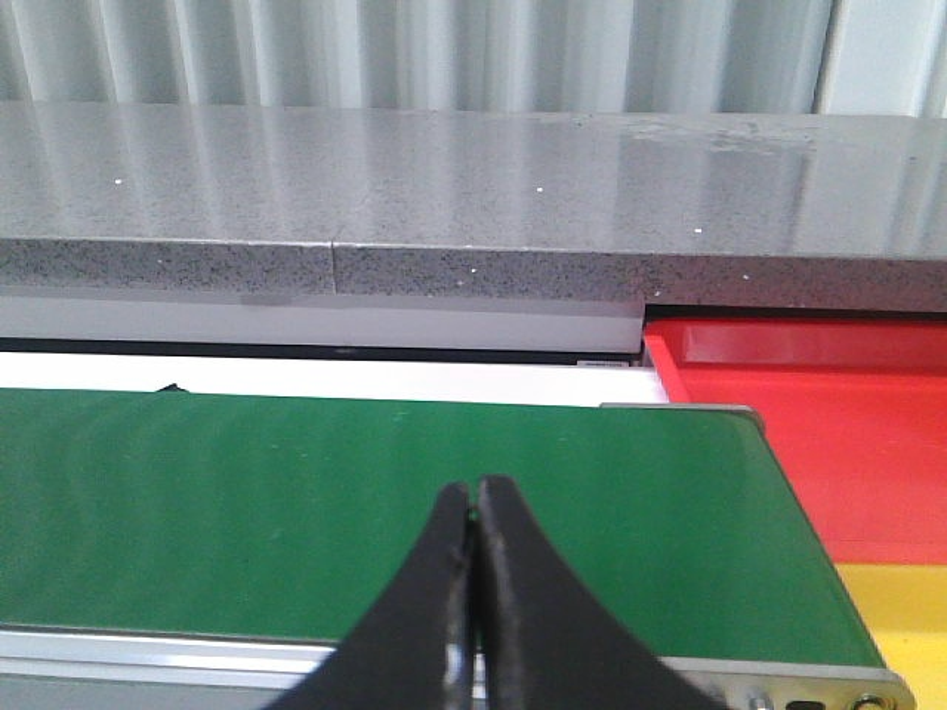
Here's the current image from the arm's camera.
> does the gripper need to shift right to line up with the belt @ 372,505
A) No B) Yes
A
> Tell the distance of the fingers tips to the yellow tray @ 903,613.
A) 289 millimeters B) 154 millimeters
A
> What about the red tray @ 829,429, within 900 millimeters of the jaw tips?
A) No B) Yes
B
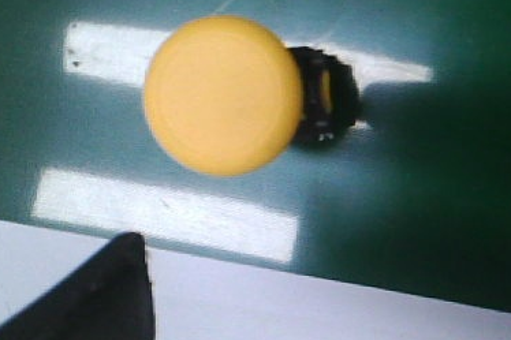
> does the gripper need to shift right to line up with the yellow button @ 222,96
A) No B) Yes
A
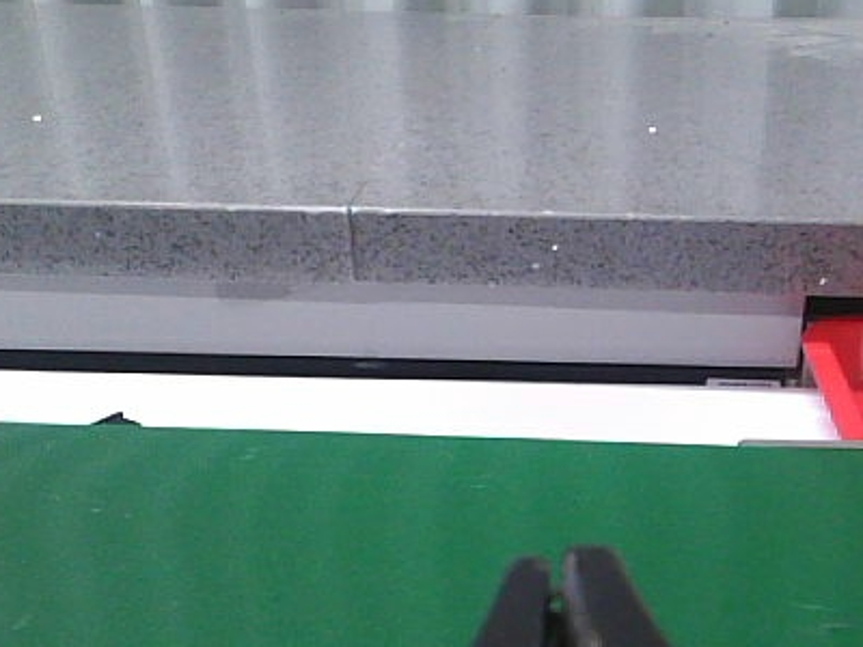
> does the gripper need to shift right to line up with the belt @ 408,598
A) Yes B) No
B
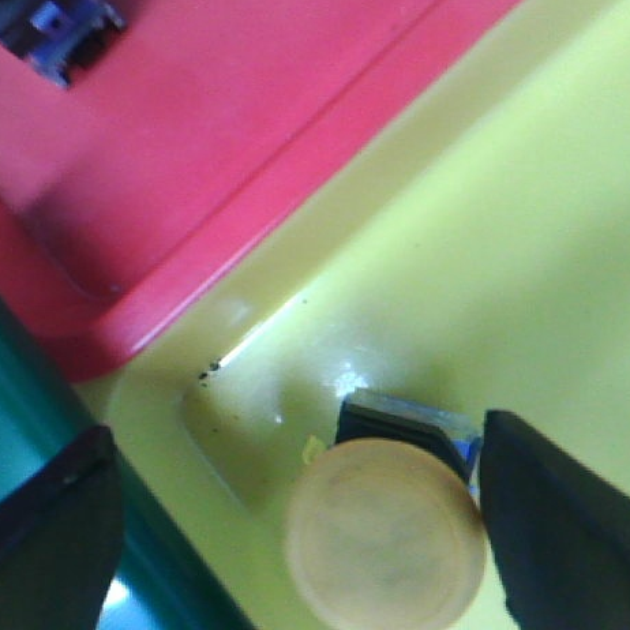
> does the gripper need to shift right to line up with the yellow plastic tray @ 582,235
A) No B) Yes
B
